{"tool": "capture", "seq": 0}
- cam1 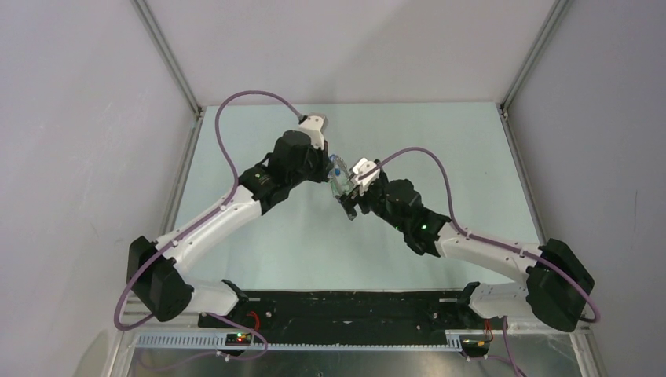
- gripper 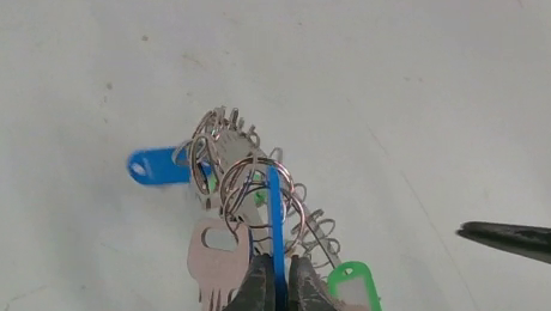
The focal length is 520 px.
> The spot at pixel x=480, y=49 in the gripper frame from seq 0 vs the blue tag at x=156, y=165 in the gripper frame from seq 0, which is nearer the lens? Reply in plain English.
Of the spot at pixel x=480, y=49 in the gripper frame from seq 0 and the blue tag at x=156, y=165 in the gripper frame from seq 0, the shallower in depth is the blue tag at x=156, y=165 in the gripper frame from seq 0.
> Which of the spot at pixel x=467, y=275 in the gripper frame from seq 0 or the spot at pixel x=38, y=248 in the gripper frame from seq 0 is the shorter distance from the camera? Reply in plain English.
Of the spot at pixel x=467, y=275 in the gripper frame from seq 0 and the spot at pixel x=38, y=248 in the gripper frame from seq 0, the shallower in depth is the spot at pixel x=38, y=248 in the gripper frame from seq 0.
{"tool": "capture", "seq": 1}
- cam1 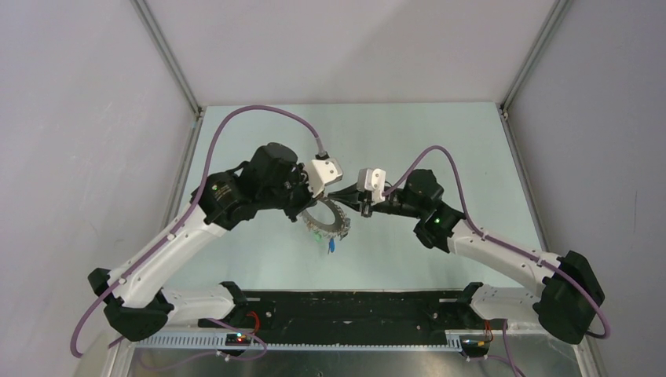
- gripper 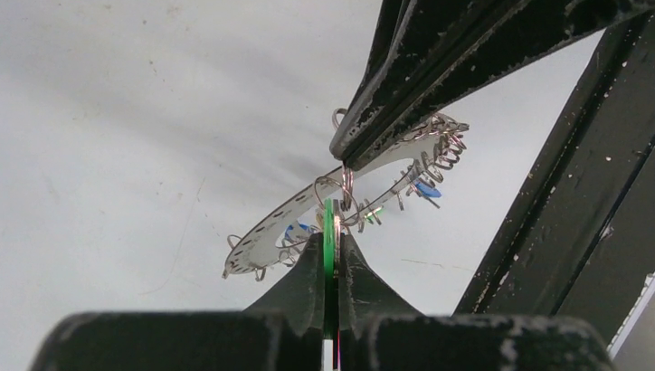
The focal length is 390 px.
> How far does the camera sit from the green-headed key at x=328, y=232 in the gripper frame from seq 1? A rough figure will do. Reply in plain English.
Seen from the camera, the green-headed key at x=328, y=232 in the gripper frame from seq 1 lies at a depth of 12cm.
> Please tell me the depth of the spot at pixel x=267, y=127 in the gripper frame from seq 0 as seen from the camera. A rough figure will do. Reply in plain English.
The depth of the spot at pixel x=267, y=127 in the gripper frame from seq 0 is 40cm.
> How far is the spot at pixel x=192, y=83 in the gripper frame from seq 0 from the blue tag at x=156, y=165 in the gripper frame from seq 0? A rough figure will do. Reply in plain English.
The spot at pixel x=192, y=83 in the gripper frame from seq 0 and the blue tag at x=156, y=165 in the gripper frame from seq 0 are 7cm apart.
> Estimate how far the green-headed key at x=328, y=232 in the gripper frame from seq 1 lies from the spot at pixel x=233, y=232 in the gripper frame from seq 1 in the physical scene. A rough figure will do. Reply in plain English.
The vector from the spot at pixel x=233, y=232 in the gripper frame from seq 1 to the green-headed key at x=328, y=232 in the gripper frame from seq 1 has a length of 34cm.
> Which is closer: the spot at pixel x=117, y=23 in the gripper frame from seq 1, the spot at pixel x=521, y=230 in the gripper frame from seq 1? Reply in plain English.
Looking at the spot at pixel x=117, y=23 in the gripper frame from seq 1 and the spot at pixel x=521, y=230 in the gripper frame from seq 1, the camera sits closer to the spot at pixel x=521, y=230 in the gripper frame from seq 1.
